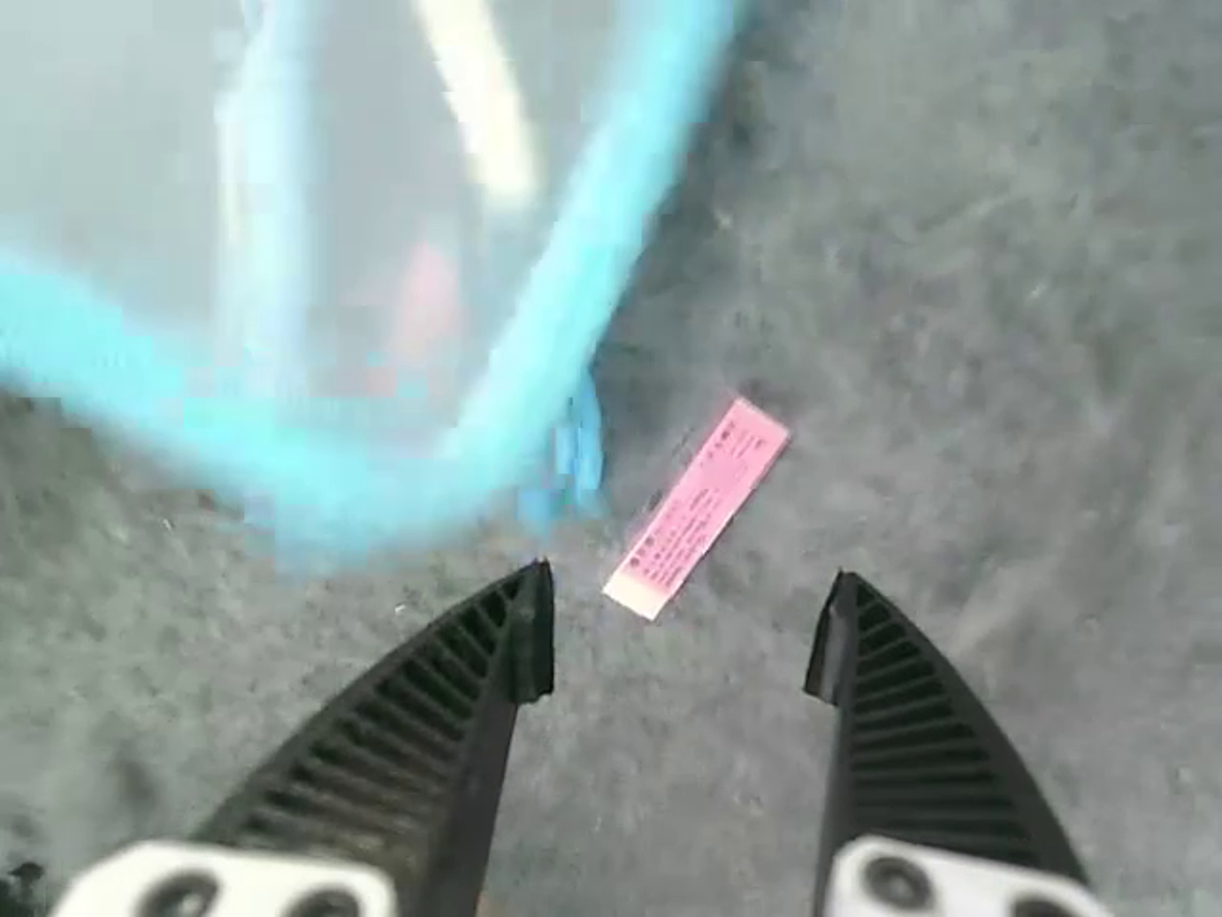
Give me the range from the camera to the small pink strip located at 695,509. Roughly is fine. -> 21cm
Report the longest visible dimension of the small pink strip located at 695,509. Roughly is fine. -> 6cm
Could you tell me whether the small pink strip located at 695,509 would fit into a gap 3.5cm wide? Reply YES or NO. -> YES
